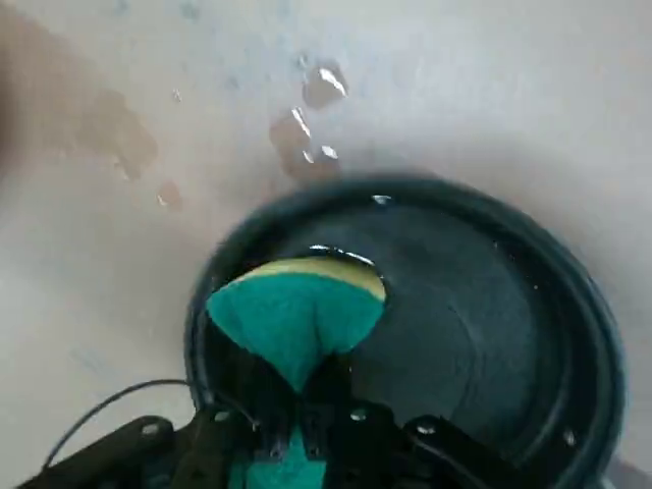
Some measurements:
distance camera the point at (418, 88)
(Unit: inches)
6
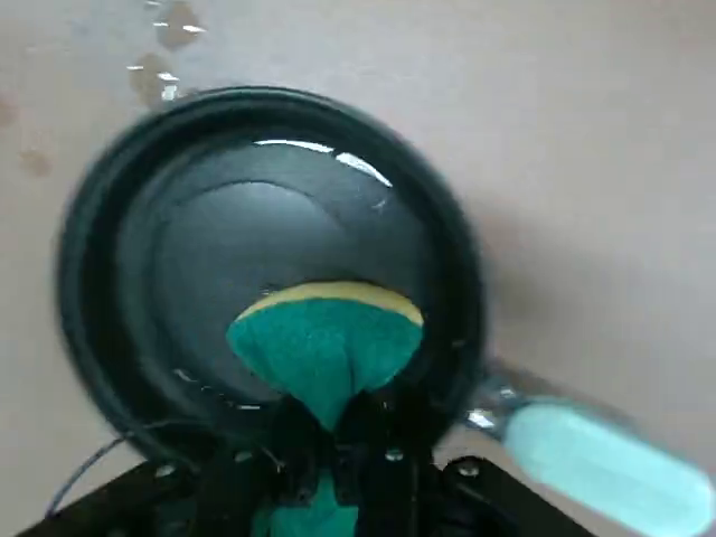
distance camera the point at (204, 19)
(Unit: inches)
6
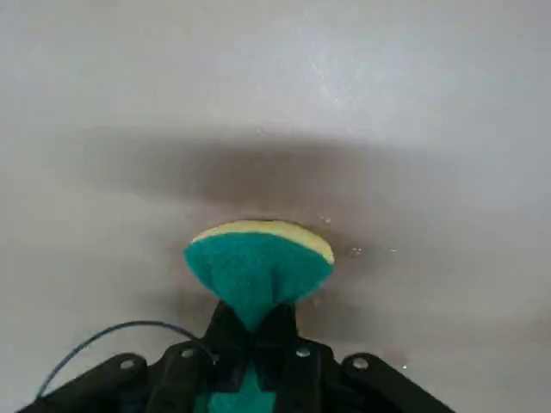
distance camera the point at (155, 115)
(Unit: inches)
6
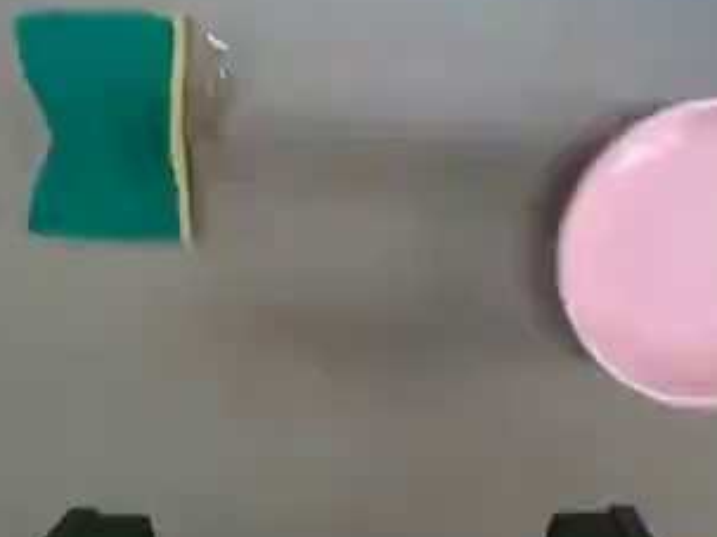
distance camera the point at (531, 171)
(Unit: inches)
17
